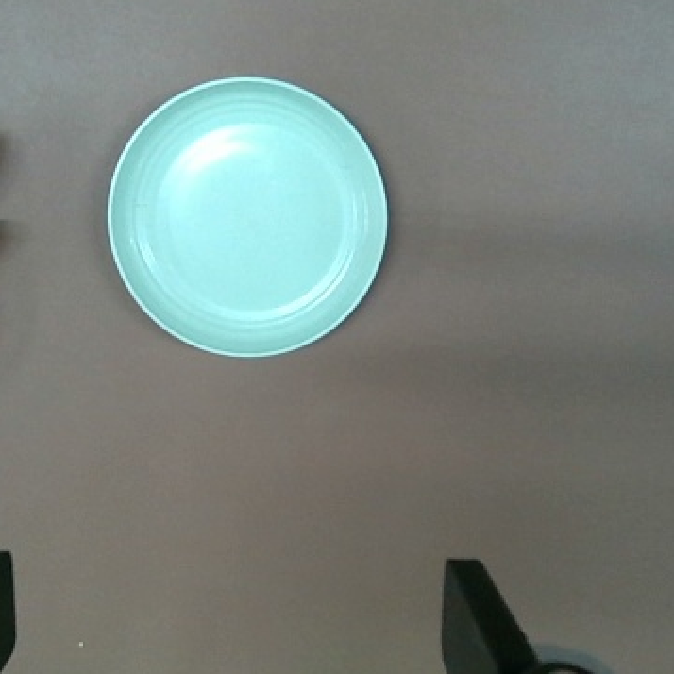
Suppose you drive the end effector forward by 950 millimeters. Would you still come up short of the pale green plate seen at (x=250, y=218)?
no
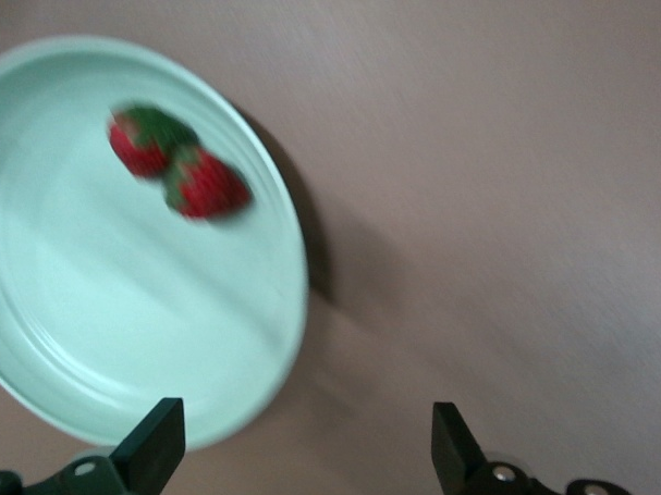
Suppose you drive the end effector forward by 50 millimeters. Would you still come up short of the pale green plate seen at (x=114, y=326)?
yes
